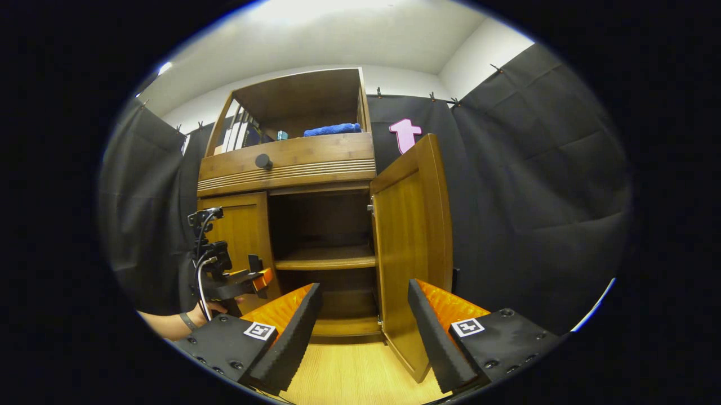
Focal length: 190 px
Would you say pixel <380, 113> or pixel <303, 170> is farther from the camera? Pixel <380, 113>.
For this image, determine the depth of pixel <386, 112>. Approx. 53.9 centimeters.
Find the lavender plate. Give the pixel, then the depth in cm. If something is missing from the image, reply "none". none
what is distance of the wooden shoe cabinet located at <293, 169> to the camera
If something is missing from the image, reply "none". Approx. 23.1 centimeters.
